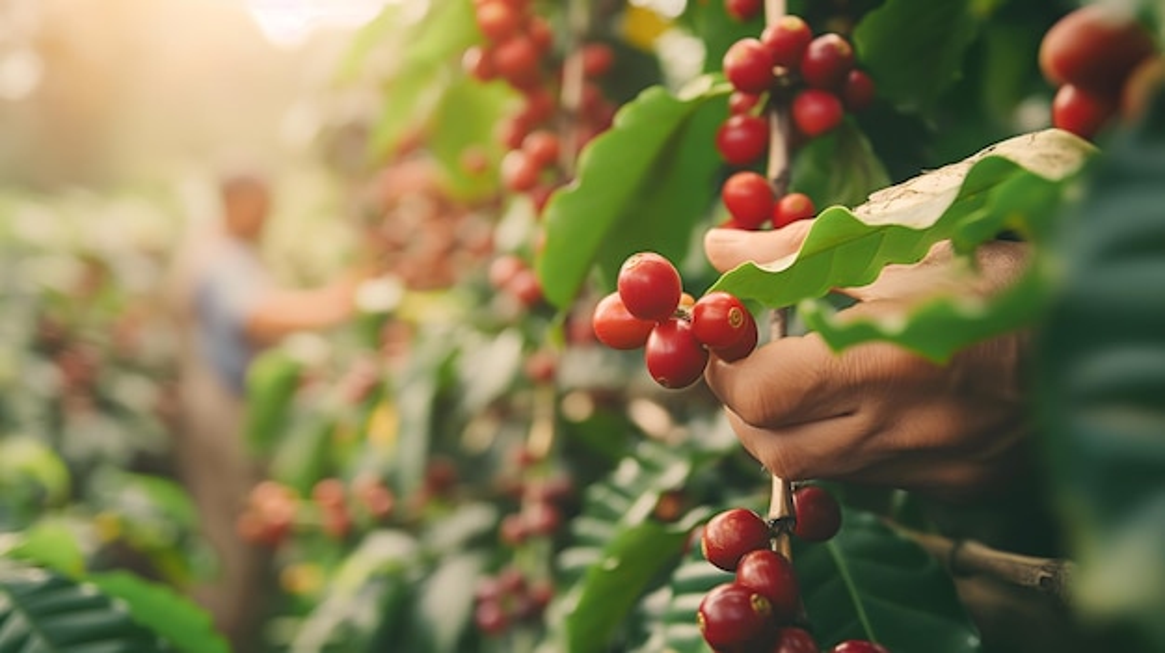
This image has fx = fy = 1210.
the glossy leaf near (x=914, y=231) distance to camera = 264 mm
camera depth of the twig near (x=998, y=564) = 333 mm
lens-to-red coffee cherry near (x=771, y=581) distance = 271 mm
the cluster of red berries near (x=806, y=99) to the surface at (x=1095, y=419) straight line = 176 mm
